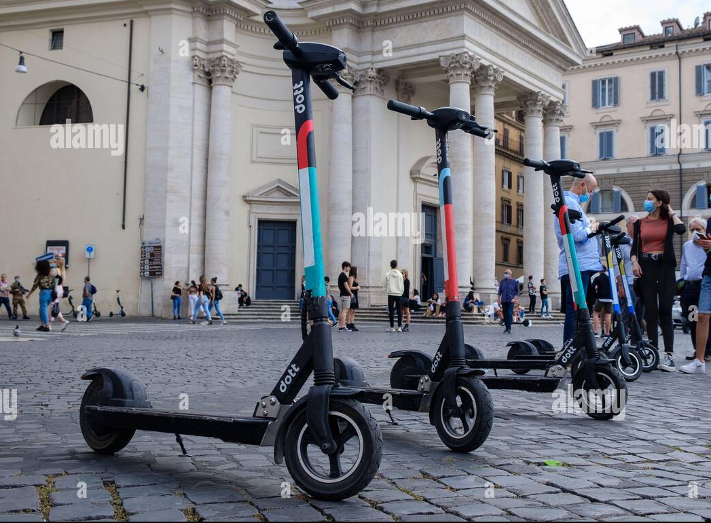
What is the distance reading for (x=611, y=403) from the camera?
18.3 feet

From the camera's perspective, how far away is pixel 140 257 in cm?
2655

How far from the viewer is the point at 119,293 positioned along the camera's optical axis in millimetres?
26723

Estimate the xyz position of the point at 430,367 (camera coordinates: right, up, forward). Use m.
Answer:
(0.49, -0.69, 5.23)

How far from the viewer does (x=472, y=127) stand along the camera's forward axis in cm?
504

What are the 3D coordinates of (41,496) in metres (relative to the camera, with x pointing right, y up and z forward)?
(-1.30, -0.97, 3.39)

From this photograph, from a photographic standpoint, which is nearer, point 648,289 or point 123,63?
point 648,289

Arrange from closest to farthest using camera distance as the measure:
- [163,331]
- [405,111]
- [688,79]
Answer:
[405,111]
[163,331]
[688,79]

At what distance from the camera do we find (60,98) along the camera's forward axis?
28.9 metres

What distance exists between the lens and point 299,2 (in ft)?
96.8

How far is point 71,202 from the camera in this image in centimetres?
2776

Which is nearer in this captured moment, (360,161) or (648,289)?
(648,289)

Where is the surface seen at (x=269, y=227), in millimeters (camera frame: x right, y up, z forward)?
(-3133, 1225, 29367)

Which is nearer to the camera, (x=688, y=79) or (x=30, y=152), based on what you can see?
(x=30, y=152)

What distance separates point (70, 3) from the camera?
27.7 m

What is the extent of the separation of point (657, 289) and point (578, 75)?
4054 centimetres

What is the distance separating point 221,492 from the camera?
3.50 m

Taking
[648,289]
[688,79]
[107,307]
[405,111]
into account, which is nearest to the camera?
[405,111]

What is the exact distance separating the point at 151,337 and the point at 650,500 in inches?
527

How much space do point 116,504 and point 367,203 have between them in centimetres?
2592

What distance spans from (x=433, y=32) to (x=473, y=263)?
8.33 metres

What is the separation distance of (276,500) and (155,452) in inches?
52.6

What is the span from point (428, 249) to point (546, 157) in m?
6.78
